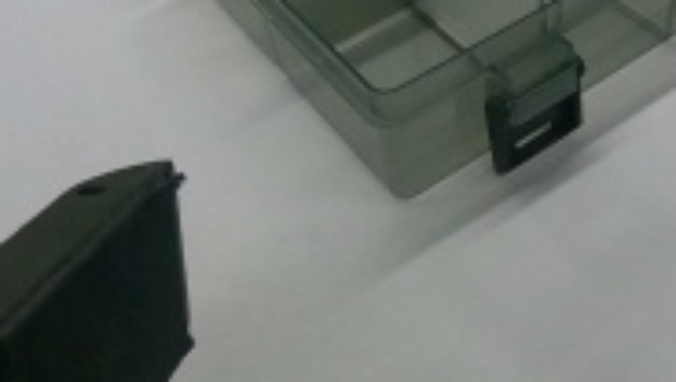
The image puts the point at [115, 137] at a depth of 27 centimetres.
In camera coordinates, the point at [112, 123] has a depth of 28 centimetres.
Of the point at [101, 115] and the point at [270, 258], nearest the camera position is the point at [270, 258].
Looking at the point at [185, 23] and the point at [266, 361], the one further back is the point at [185, 23].
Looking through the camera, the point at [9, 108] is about 30 centimetres away.
